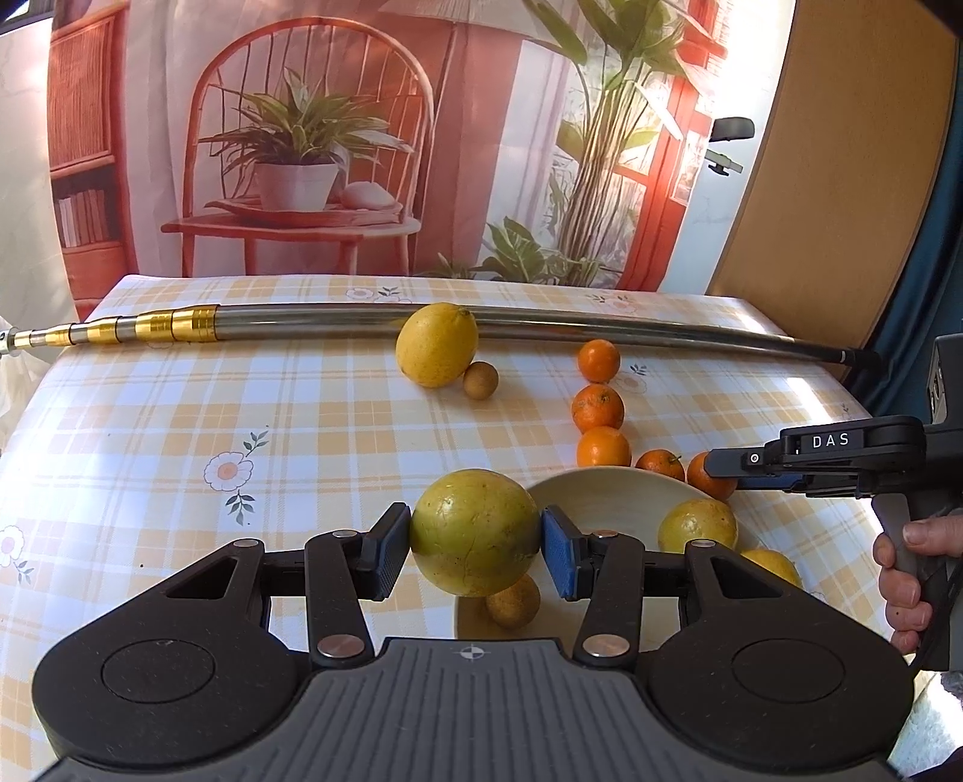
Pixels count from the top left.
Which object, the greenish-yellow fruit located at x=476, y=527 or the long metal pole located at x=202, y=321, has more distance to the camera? long metal pole
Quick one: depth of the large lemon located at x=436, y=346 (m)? 0.294
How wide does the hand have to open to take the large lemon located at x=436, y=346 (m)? 0.053
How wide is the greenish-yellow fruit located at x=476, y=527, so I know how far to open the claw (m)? 0.039
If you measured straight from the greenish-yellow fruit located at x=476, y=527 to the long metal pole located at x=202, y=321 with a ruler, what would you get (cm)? 30.6
